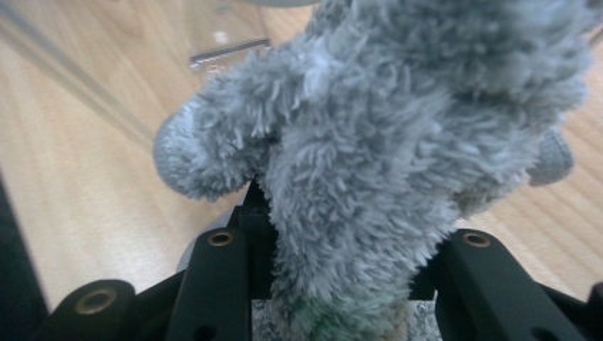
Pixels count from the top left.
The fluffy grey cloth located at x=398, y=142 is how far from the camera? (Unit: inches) That's 2 in.
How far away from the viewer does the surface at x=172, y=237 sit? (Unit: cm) Roughly 14 cm.
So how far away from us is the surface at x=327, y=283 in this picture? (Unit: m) Roughly 0.07 m.
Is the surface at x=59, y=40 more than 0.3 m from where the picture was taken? nope
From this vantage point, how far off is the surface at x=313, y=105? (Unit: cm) That's 6 cm.
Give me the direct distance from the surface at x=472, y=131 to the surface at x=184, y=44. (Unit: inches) Around 7 in, point to point.
